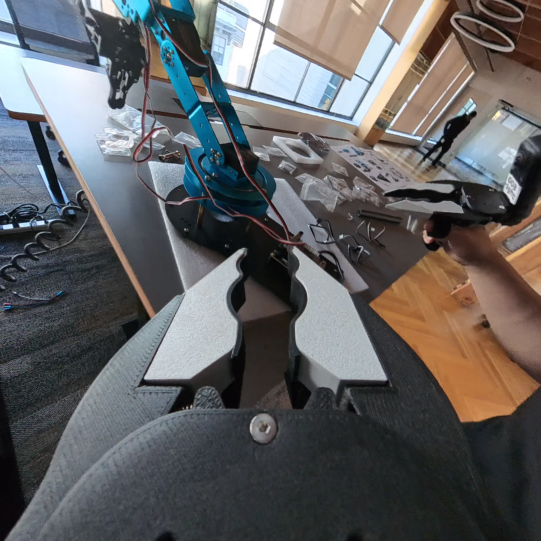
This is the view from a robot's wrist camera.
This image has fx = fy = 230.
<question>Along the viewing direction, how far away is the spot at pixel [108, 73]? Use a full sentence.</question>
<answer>The estimated depth of the spot at pixel [108, 73] from the camera is 0.300 meters.</answer>
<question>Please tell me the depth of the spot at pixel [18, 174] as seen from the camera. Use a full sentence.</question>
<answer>The distance between the camera and the spot at pixel [18, 174] comes out to 1.528 meters.</answer>
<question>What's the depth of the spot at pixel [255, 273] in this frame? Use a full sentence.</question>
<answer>The z-distance from the camera to the spot at pixel [255, 273] is 0.296 meters.</answer>
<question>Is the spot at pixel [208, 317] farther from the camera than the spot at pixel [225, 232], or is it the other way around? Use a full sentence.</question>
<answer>Out of the spot at pixel [208, 317] and the spot at pixel [225, 232], the one further from the camera is the spot at pixel [225, 232].</answer>
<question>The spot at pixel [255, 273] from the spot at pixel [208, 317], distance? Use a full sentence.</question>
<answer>As the crow flies, the spot at pixel [255, 273] to the spot at pixel [208, 317] is 0.212 meters.</answer>
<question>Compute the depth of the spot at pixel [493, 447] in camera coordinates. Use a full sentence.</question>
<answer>In this image, the depth of the spot at pixel [493, 447] is roughly 0.225 meters.</answer>
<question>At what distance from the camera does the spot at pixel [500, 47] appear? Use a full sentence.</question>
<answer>Measured from the camera, the spot at pixel [500, 47] is 3.001 meters away.</answer>
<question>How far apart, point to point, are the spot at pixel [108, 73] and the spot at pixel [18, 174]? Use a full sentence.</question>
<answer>The actual distance between the spot at pixel [108, 73] and the spot at pixel [18, 174] is close to 1.964 meters.</answer>
